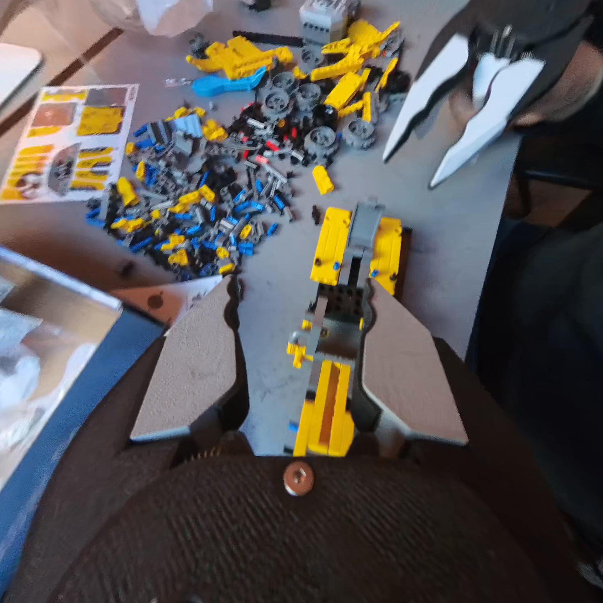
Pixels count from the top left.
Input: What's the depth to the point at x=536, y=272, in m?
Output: 0.266 metres.
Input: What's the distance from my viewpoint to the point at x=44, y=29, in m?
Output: 0.383 metres.
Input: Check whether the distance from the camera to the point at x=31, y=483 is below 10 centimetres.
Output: Nope.
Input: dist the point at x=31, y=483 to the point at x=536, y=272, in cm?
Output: 44.7 centimetres.
